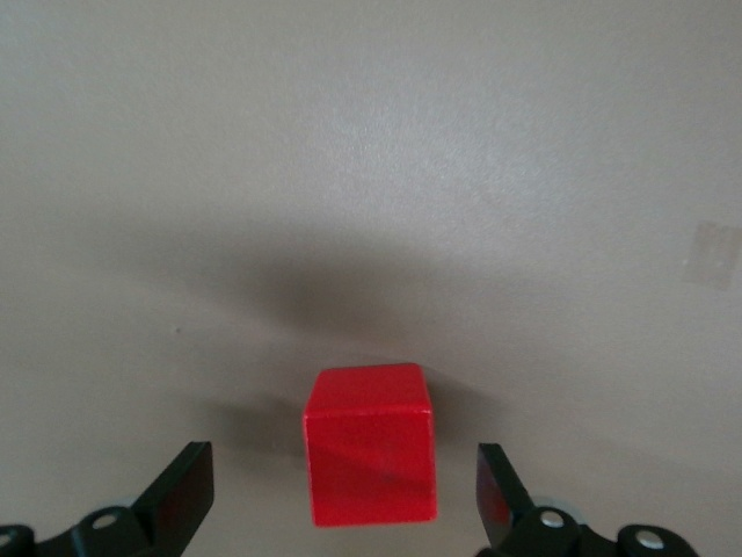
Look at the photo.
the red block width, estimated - 0.048 metres
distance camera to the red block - 0.171 metres
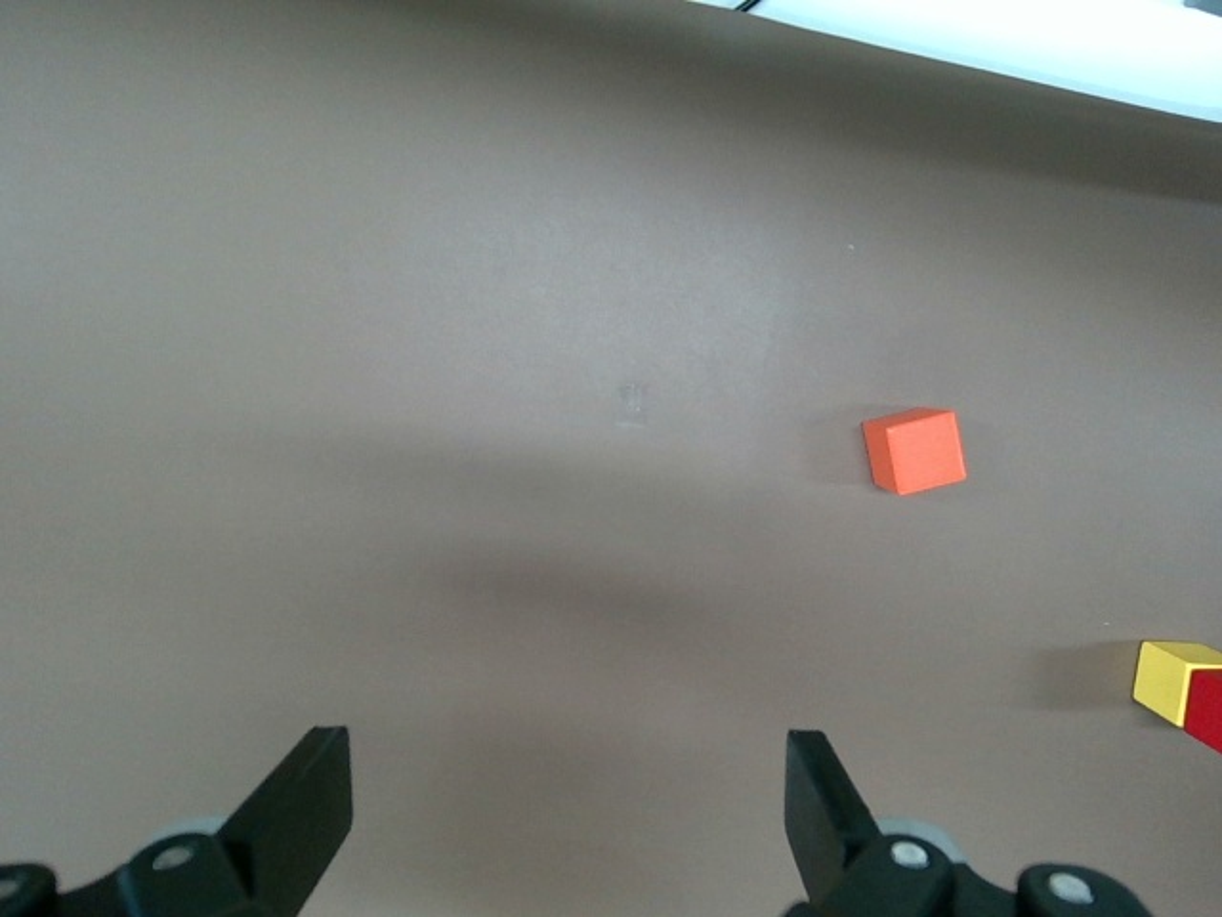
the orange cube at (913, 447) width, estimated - 0.061 metres
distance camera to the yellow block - 0.561 metres
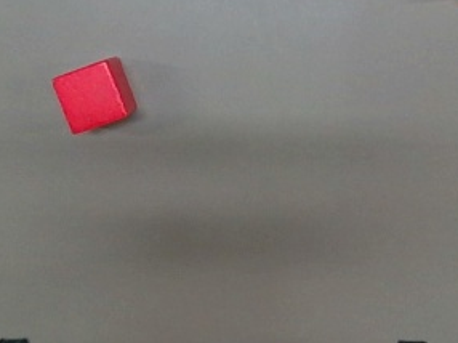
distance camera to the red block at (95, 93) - 0.501 metres
